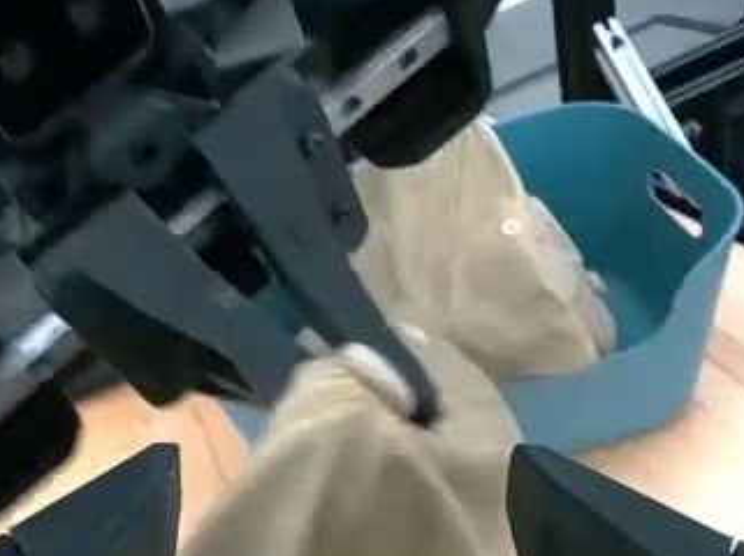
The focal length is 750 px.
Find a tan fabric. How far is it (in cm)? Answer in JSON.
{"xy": [469, 255], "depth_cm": 34.3}
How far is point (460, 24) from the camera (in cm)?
20.3
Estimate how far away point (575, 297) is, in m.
0.389
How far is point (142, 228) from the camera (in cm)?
16.6
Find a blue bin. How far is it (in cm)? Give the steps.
Pixel: (587, 151)
Edges: (618, 106), (624, 438)
Apparent size = sqrt((624 - 618)^2 + (438 - 106)^2) = 332 px
Real size: about 19.0 cm
Depth = focal length * real size / apparent size = 750 * 19.0 / 332 = 42.9 cm
